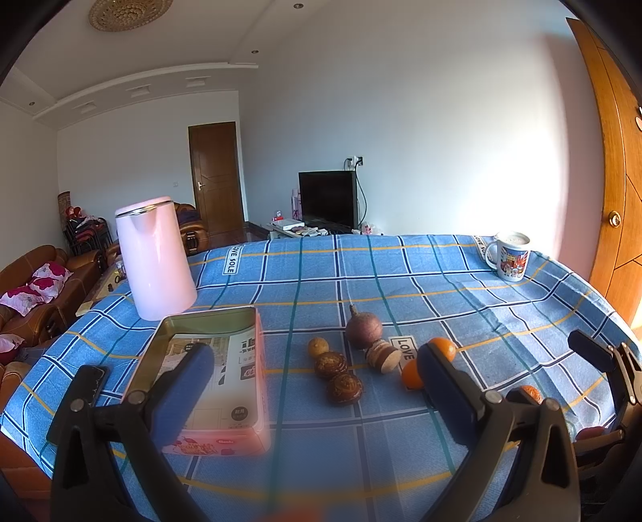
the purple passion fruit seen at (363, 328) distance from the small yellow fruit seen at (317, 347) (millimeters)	60
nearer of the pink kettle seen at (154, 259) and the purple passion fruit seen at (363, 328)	purple passion fruit
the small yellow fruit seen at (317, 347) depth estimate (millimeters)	292
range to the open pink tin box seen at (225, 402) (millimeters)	235
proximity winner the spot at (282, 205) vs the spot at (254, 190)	spot at (282, 205)
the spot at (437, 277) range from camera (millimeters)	480
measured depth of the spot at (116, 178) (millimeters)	2857
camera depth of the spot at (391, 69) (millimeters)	1163
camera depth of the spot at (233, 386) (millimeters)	258
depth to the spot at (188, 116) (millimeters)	3232
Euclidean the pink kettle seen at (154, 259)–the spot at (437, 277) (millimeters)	557
